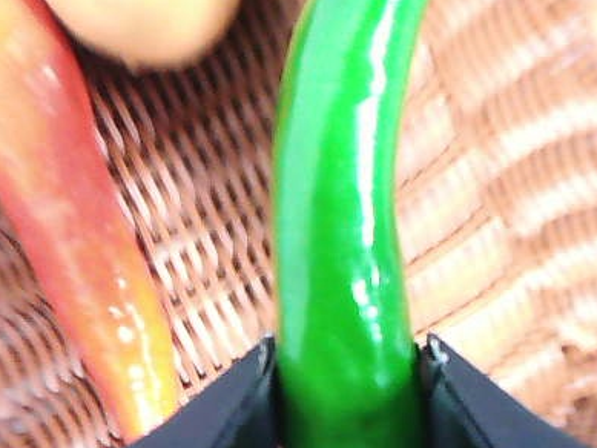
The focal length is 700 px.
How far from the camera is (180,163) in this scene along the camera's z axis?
22.1 cm

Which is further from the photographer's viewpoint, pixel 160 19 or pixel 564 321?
pixel 564 321

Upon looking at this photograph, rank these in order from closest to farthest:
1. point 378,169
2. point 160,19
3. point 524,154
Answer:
point 378,169
point 160,19
point 524,154

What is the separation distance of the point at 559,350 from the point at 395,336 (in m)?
0.142

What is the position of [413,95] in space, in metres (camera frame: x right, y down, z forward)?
(0.037, -0.041, 0.222)

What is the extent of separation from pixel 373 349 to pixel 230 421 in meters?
0.023

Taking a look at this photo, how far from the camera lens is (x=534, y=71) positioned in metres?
0.190

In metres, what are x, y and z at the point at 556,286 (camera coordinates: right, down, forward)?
(0.082, 0.020, 0.216)

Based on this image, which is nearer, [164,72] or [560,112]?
[560,112]

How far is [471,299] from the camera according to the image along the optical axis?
222 mm

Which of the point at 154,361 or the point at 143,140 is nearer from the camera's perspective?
the point at 154,361

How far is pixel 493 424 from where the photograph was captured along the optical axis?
0.282ft

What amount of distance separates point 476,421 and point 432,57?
15.5 centimetres

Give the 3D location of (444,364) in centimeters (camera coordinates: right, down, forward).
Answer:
(2.1, 2.1, 10.1)

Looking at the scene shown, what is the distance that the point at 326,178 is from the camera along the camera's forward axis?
0.326ft

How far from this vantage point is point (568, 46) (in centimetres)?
17.9

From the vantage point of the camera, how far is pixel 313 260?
0.329 ft

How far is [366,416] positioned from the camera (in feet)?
0.329

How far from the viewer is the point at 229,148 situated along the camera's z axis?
0.221m

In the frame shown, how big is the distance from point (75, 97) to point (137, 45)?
1.10 inches

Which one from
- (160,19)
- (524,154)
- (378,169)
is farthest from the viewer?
(524,154)

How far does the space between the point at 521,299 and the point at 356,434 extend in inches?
5.40
